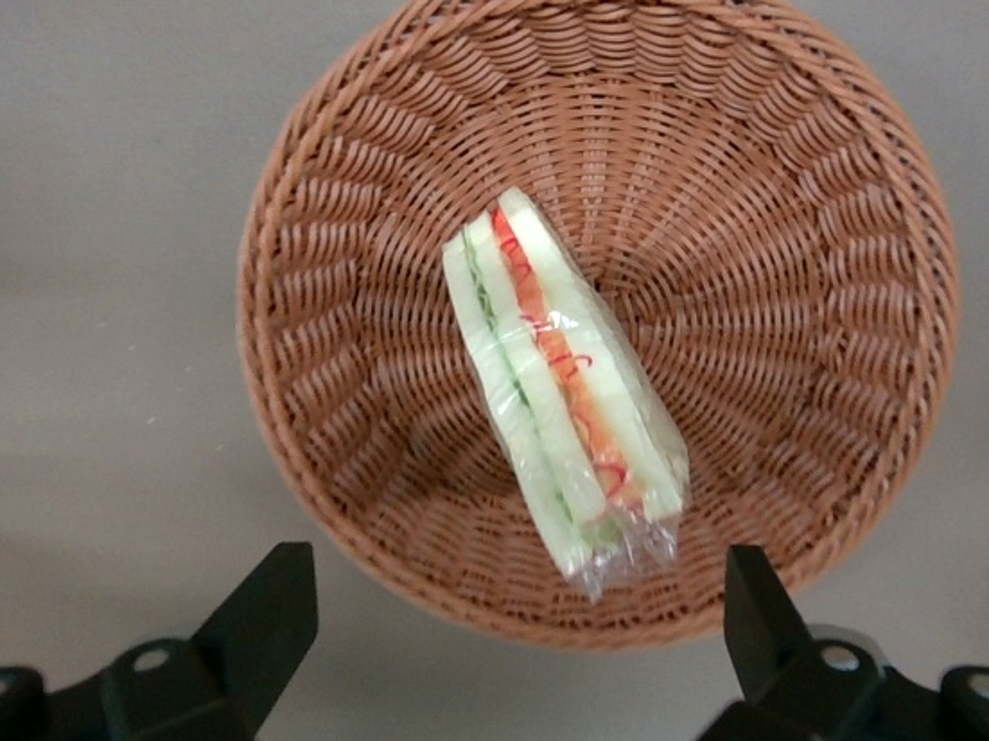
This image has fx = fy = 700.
forward reach from the gripper tips to the basket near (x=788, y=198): 0.164 m.
forward reach from the gripper tips to the sandwich: 0.084 m.
lateral correction for the sandwich: 0.008 m right.
lateral and vertical fingertip move to the basket: 0.108 m right, 0.086 m up.
